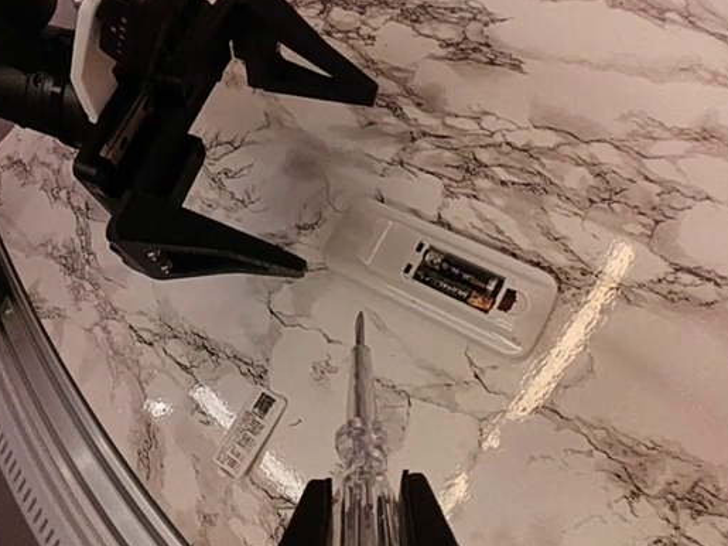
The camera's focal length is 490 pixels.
The spot at (x=468, y=160) sits 29.4cm from the camera.
The distance from the camera to the spot at (x=60, y=352) exceeds that to the spot at (x=478, y=410) by 10.4cm.
Along the camera's viewing axis, the spot at (x=639, y=543) is 19.4cm out.
Seen from the camera, the spot at (x=375, y=33) lies further off than the spot at (x=720, y=173) by about 11.8cm.
The distance from the camera to the spot at (x=511, y=238) is 27.0cm.
